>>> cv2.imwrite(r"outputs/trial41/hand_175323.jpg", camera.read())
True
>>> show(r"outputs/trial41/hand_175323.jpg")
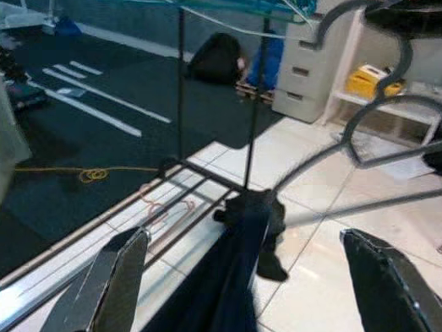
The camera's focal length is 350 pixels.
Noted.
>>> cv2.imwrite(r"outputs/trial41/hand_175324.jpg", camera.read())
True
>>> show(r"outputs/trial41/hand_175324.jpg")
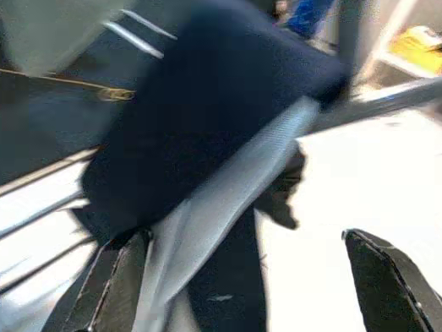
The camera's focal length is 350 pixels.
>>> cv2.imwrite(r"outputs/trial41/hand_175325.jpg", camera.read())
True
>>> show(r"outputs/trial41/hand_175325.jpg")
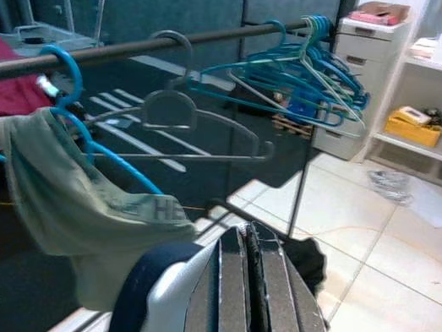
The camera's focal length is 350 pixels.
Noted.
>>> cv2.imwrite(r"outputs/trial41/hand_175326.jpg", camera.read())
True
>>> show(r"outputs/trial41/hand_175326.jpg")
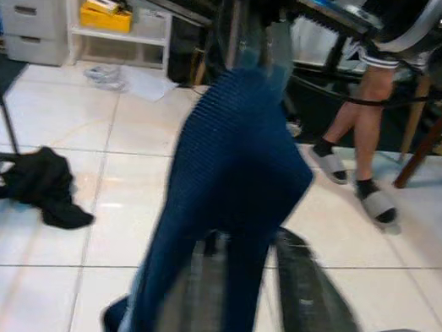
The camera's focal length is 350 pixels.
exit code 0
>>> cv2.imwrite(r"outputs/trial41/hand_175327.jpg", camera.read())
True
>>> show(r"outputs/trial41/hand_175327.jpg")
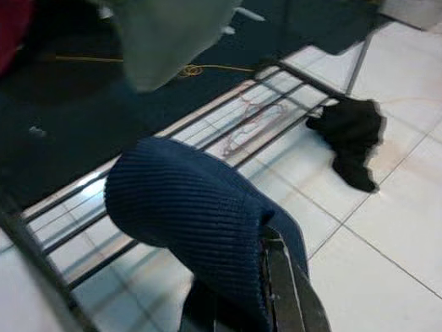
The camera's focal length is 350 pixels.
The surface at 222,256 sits 6.8 cm from the camera.
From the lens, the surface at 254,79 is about 138.3 cm away.
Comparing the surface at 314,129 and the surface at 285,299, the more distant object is the surface at 314,129.
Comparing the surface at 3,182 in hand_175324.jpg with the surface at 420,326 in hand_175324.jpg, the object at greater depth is the surface at 3,182 in hand_175324.jpg.
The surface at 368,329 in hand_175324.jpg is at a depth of 8.6 cm.
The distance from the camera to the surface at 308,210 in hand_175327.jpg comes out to 101.2 cm.
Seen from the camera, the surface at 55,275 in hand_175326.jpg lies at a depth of 97.6 cm.
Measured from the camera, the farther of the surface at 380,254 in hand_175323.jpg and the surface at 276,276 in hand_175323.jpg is the surface at 276,276 in hand_175323.jpg.
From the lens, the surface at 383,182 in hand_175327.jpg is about 109.9 cm away.
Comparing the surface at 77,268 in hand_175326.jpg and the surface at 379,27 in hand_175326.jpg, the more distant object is the surface at 77,268 in hand_175326.jpg.
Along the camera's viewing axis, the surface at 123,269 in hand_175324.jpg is 8.3 cm out.
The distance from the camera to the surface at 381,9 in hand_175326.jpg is 25.0 cm.
